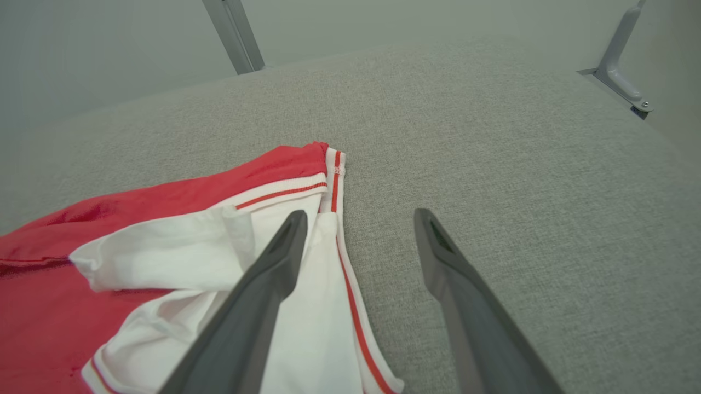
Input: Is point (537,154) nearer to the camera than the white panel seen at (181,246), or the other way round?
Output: white panel seen at (181,246)
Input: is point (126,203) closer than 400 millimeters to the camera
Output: yes
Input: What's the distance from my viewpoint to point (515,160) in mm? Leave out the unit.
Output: 195
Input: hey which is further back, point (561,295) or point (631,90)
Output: point (631,90)
